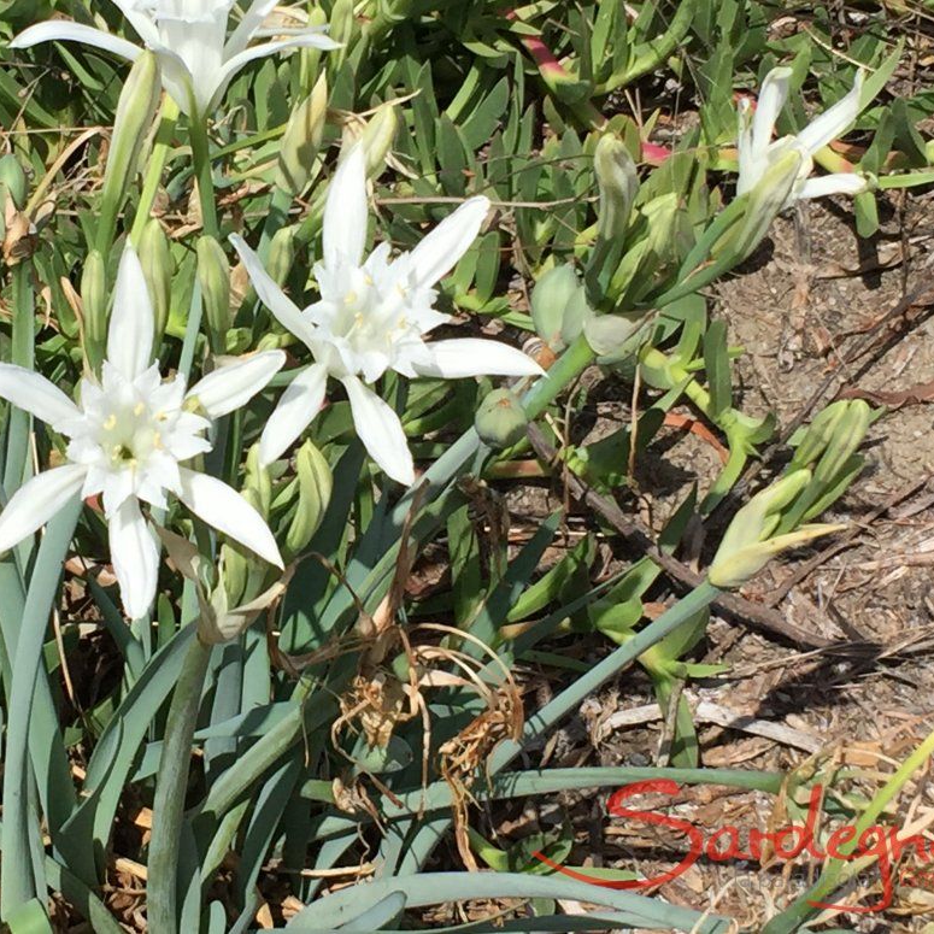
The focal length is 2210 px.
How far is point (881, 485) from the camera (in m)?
0.933
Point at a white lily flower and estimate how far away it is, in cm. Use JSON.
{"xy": [129, 442], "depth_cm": 61.7}
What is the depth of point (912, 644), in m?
0.882
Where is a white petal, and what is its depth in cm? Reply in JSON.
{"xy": [476, 359], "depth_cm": 64.4}
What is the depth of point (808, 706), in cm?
88.0
